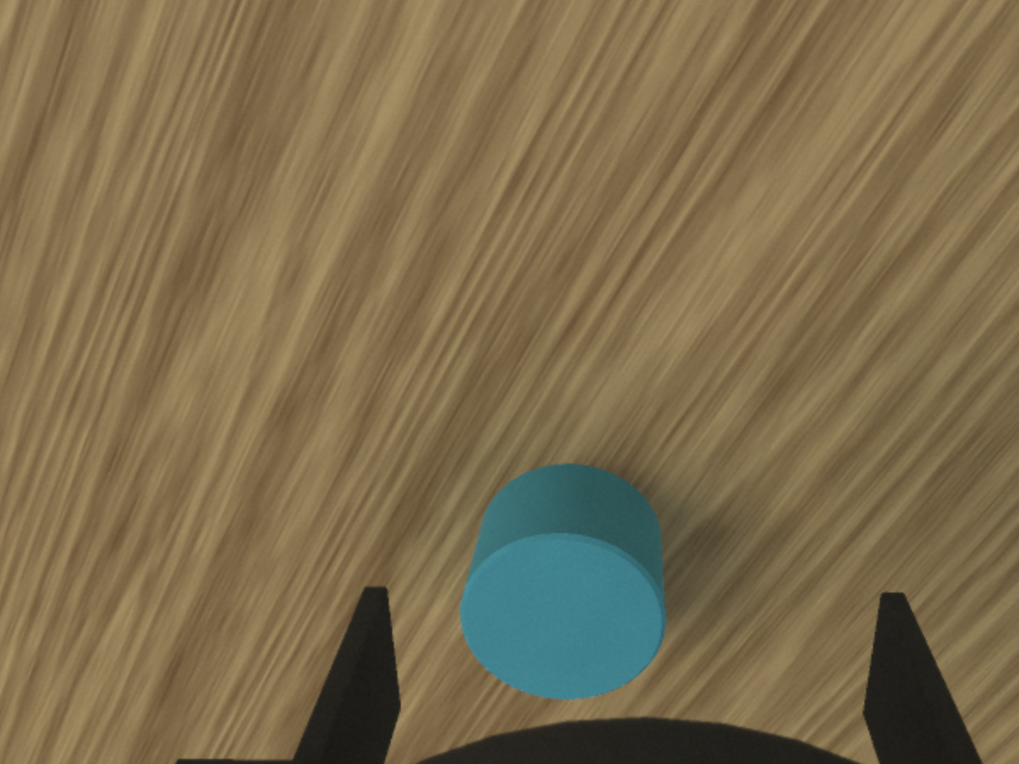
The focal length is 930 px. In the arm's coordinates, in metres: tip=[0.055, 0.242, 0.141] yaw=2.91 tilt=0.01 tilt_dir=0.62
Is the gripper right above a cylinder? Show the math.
Cylinder: pixel (566, 583)
Going straight down, the gripper lands at: (630, 392)
Error right in the picture ≈ -0.013 m
Error up in the picture ≈ -0.030 m
Picture right, in the arm's axes = (cos(yaw), sin(yaw)) = (cos(2.91), sin(2.91)) = (-0.973, 0.230)
Picture up, in the arm's axes = (-sin(yaw), cos(yaw)) = (-0.230, -0.973)
Move = error right × picture right + error up × picture up = -0.013 × (-0.973, 0.230) + (-0.030) × (-0.230, -0.973) = (0.020, 0.026) m
Goal = tip + move = (0.055, 0.242) + (0.020, 0.026) = (0.075, 0.268) m
Distance to move = √(0.020² + 0.026²) = 0.033 m
Lined up (within 0.02 m)? 0.033 ≥ 0.02, so no
